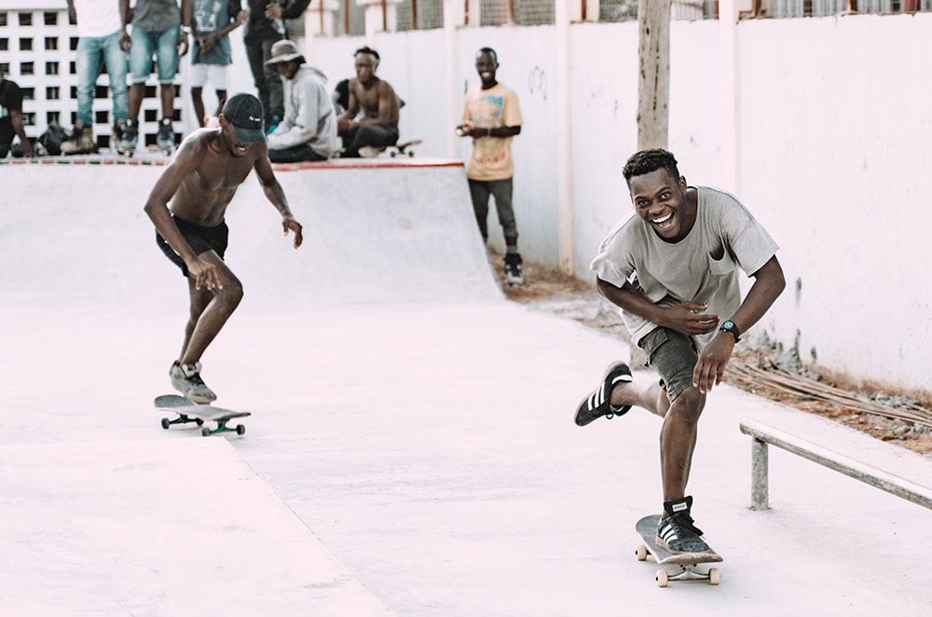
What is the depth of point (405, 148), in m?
27.84
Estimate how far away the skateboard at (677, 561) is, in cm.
907.8
